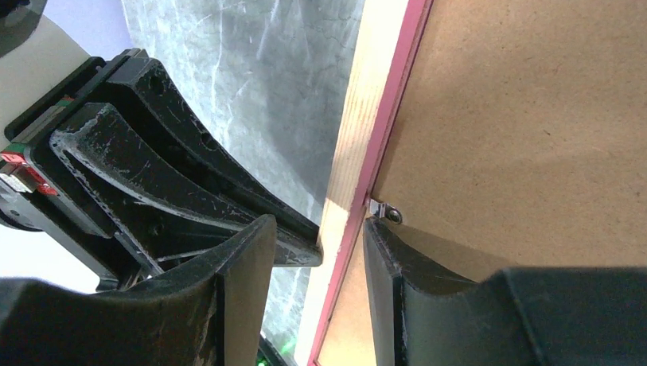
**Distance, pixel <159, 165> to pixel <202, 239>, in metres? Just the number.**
0.046

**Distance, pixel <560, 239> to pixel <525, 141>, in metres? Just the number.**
0.028

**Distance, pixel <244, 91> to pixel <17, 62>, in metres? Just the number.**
0.123

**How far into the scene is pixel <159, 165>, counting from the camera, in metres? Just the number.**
0.139

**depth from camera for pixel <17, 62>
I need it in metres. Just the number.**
0.116

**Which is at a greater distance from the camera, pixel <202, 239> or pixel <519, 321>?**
pixel <202, 239>

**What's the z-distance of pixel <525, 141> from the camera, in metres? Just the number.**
0.087

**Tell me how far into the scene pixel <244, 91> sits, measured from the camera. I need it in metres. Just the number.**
0.226

